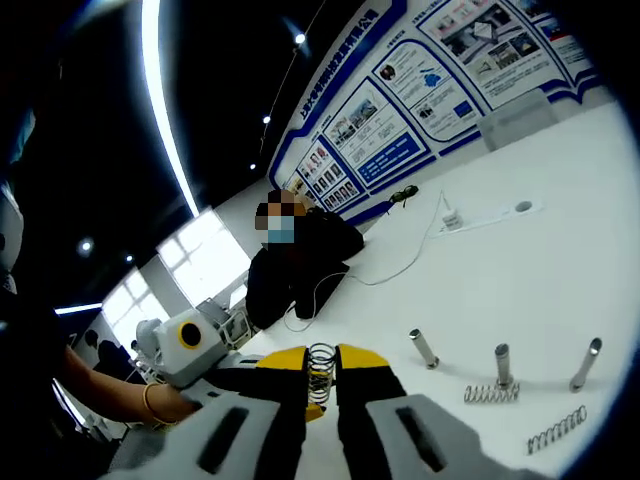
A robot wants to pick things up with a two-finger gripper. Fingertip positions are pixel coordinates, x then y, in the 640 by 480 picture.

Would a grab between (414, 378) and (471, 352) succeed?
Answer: No

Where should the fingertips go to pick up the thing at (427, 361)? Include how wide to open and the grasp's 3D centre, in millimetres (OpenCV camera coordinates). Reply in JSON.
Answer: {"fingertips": [[400, 360], [450, 337]], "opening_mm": 59, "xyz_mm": [105, 106, 181]}

